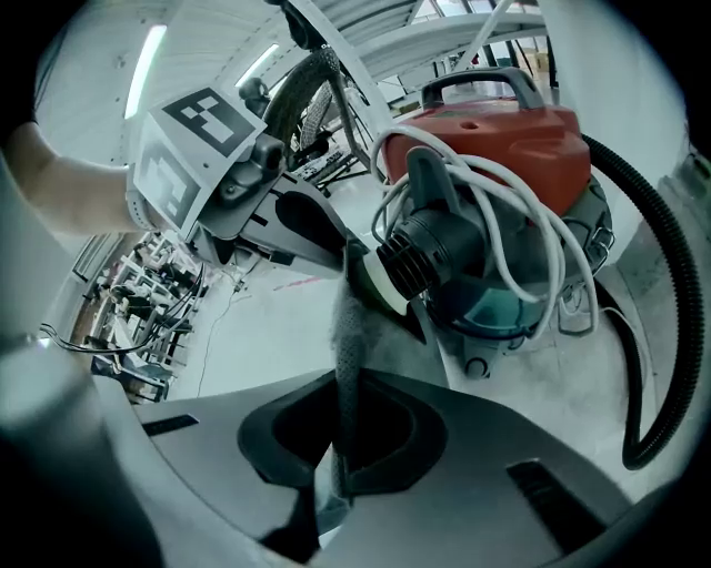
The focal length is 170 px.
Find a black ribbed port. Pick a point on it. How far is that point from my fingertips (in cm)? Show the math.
Where the fingertips would meet: at (343, 364), depth ~ 10.7 cm
Black ribbed port: at (411, 273), depth ~ 11.1 cm
Ahead = object depth - fingertip depth = 11.1 - 10.7 = 0.4 cm
Right of the fingertips ~ 4.6 cm
Down from the fingertips ~ -6.1 cm
Total distance = sqrt(ahead**2 + right**2 + down**2) = sqrt(0.4**2 + 4.6**2 + (-6.1)**2) = 7.7 cm
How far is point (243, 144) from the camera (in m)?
0.078
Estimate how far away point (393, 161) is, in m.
0.142
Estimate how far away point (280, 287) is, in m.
0.958
